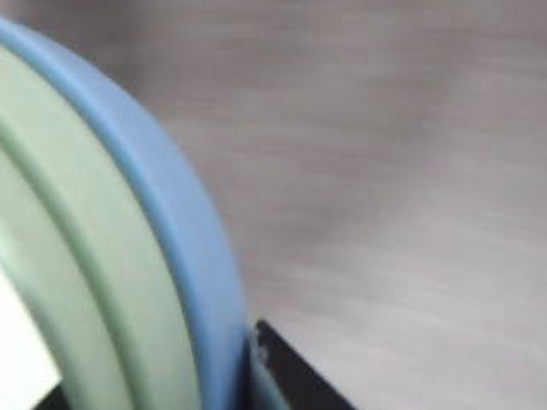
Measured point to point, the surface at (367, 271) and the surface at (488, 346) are 1.5 in apart.
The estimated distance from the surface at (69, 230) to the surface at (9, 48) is 1.4 in.
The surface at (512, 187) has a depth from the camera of 8.4 in.
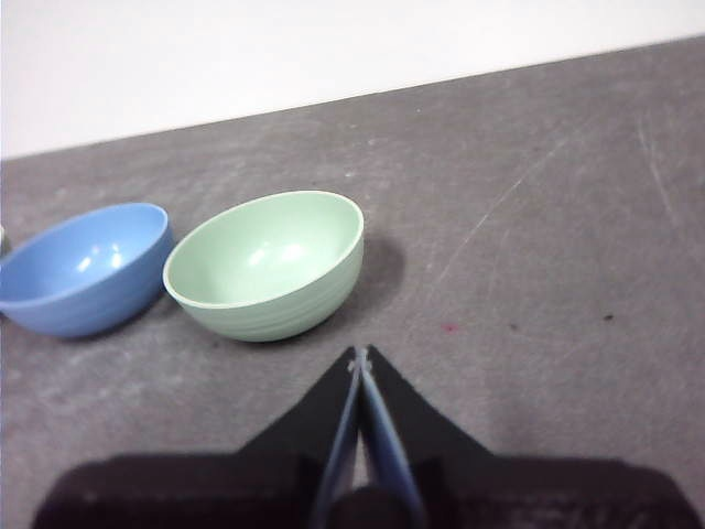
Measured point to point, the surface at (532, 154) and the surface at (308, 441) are 17.9 in apart.
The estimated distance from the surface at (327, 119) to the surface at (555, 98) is 11.5 in.
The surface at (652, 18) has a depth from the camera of 25.6 in.
